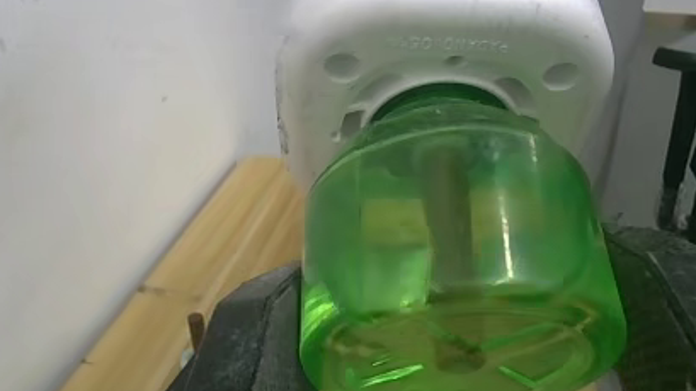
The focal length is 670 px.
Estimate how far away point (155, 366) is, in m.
0.375
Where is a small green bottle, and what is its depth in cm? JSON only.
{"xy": [462, 294], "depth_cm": 7.6}
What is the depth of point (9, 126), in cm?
31.1
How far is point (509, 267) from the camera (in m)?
0.076
